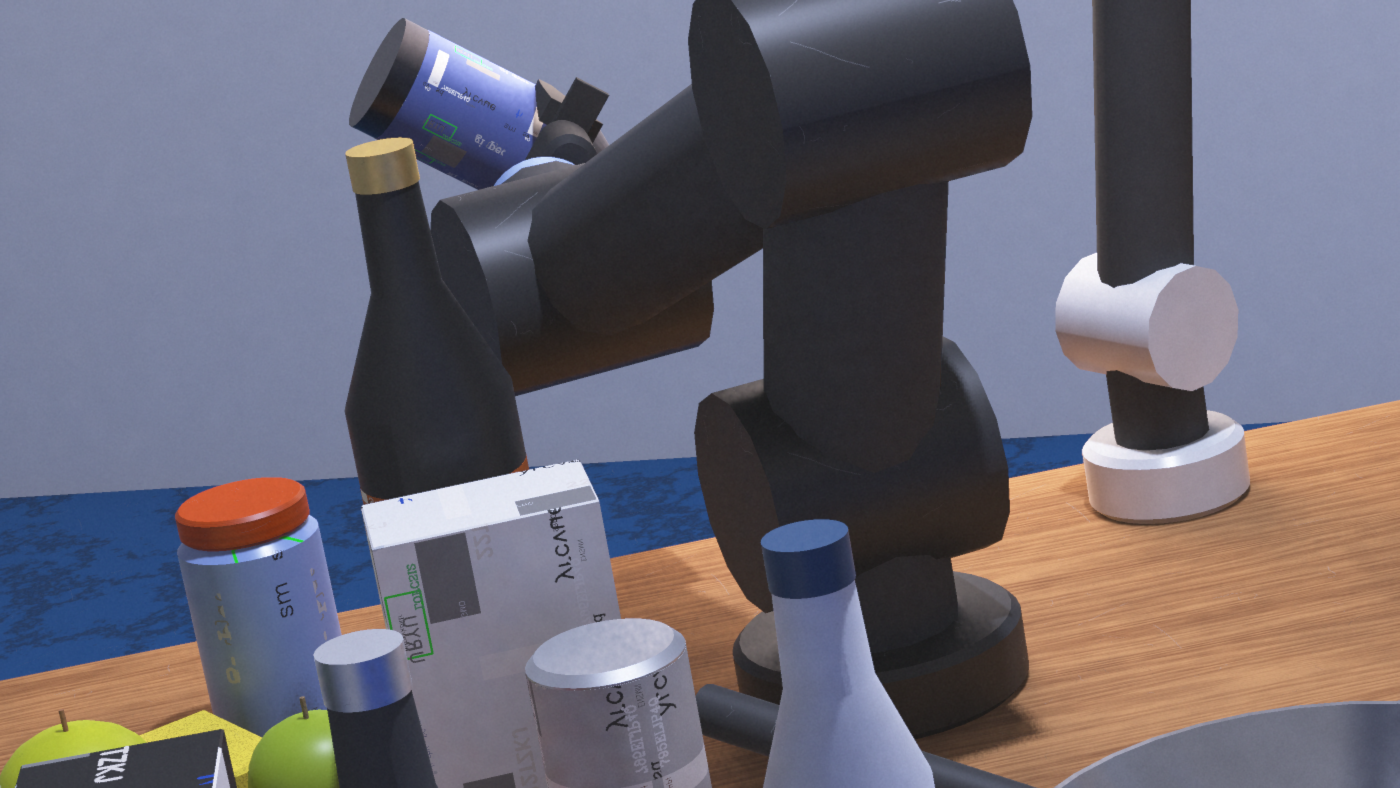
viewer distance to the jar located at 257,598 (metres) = 1.72
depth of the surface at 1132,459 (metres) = 1.85
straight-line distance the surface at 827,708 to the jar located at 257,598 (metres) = 0.55
